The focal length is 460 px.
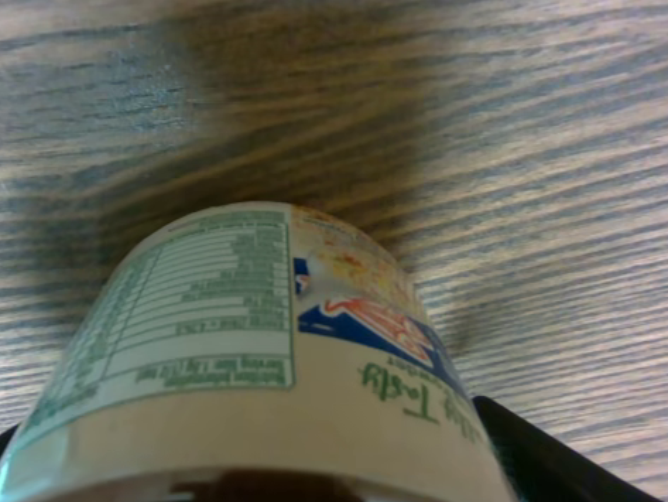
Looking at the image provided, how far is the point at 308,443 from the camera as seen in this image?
4.6cm

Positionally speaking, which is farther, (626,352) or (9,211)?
(626,352)

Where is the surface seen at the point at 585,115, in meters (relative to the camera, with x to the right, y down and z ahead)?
(0.044, -0.024, 0.086)

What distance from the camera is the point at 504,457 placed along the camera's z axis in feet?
0.26

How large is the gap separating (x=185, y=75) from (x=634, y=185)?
8.6cm

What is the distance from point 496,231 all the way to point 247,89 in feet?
0.18

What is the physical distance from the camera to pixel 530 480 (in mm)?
73

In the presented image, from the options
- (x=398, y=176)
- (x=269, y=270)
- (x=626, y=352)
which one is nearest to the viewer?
(x=269, y=270)

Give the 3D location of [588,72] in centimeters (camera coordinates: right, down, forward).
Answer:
(4.3, -3.0, 8.3)

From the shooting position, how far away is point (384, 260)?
0.281 feet

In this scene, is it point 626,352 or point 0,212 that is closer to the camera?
point 0,212

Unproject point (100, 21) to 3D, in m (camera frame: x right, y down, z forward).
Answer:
(-0.037, -0.036, 0.068)

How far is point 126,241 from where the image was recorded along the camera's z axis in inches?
3.38

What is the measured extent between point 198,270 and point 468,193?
0.05 meters

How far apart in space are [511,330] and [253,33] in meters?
0.08

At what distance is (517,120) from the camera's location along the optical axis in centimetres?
8.5

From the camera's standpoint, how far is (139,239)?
3.39 inches

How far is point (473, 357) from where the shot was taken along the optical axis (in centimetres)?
11.0

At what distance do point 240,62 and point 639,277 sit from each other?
0.09 metres

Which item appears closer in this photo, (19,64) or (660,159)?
(19,64)

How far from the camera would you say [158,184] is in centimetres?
8.2

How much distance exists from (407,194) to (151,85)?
5.0 centimetres

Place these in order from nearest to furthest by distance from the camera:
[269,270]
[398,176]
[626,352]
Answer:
1. [269,270]
2. [398,176]
3. [626,352]
